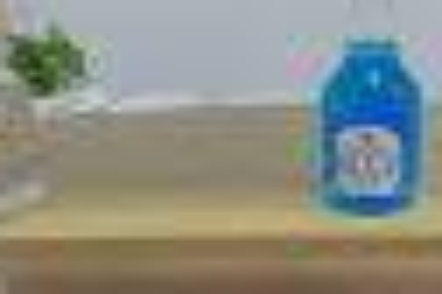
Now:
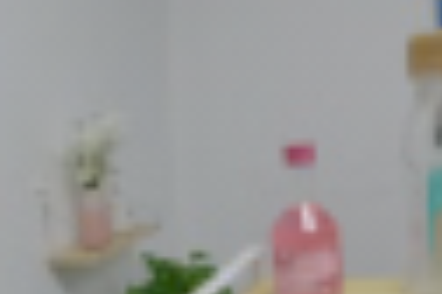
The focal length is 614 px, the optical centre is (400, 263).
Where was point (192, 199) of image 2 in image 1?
out of view
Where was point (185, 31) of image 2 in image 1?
out of view
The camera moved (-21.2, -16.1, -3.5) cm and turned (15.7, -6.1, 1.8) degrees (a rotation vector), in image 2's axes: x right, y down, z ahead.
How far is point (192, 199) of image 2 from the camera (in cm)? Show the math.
In image 1: out of view, so can't triangulate
Estimated depth: about 210.2 cm
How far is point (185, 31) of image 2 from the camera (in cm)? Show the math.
In image 1: out of view, so can't triangulate
Estimated depth: about 195.8 cm
